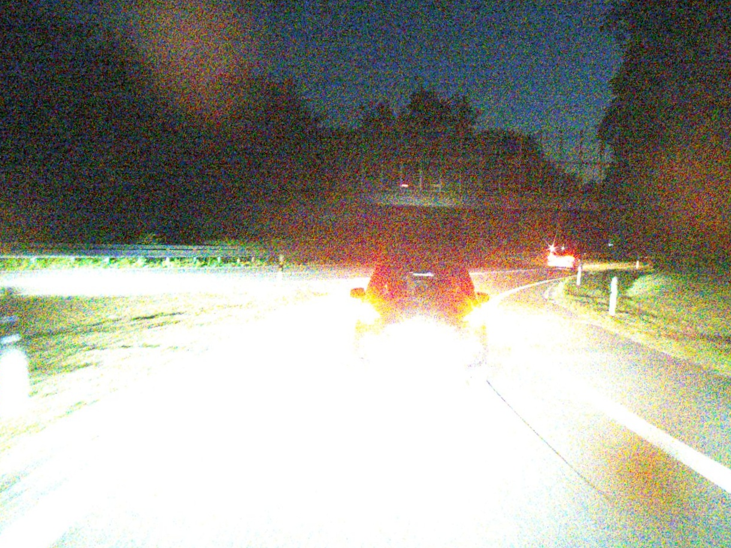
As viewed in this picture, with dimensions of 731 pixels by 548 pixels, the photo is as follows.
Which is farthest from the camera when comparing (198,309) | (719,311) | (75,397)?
(719,311)

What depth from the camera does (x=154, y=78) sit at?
6752cm

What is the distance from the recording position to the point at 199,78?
236 feet

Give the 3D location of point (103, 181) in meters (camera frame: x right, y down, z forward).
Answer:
(-16.35, -5.55, 61.07)

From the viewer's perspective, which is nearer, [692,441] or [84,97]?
[692,441]

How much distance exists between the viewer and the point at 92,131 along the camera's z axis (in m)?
65.4

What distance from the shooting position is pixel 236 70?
7861 cm

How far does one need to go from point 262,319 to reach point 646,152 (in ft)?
78.7

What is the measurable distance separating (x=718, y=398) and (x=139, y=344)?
27.2ft

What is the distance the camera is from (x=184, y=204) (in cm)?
7255

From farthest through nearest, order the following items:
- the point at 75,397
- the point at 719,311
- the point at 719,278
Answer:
the point at 719,278, the point at 719,311, the point at 75,397

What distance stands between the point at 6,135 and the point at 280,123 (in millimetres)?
26905

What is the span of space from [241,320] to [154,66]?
56552 mm

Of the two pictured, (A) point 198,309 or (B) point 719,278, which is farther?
(B) point 719,278

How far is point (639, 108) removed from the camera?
36057mm

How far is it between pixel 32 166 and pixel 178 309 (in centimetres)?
3651

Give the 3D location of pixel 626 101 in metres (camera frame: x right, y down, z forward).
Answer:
(9.82, -6.18, 36.01)

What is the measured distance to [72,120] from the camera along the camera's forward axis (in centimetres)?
6138

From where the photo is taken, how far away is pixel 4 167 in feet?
176

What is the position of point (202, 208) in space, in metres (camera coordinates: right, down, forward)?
(-13.37, -5.13, 79.89)

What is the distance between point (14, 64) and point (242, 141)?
2322 cm

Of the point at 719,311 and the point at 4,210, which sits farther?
the point at 4,210

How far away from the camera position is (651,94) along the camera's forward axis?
119ft
